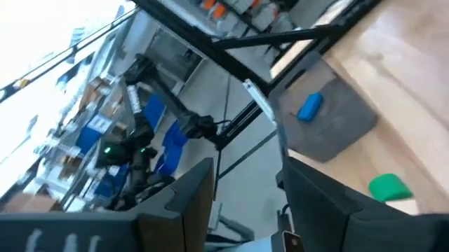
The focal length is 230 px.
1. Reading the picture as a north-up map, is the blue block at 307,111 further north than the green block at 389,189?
yes
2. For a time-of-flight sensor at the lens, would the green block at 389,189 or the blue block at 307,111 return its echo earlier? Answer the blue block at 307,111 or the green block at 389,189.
the green block
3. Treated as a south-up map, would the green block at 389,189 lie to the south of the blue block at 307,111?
no
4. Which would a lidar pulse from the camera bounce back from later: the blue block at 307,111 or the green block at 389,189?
the blue block
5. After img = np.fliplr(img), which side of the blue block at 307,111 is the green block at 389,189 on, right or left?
left
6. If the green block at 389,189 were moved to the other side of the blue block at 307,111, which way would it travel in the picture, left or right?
left
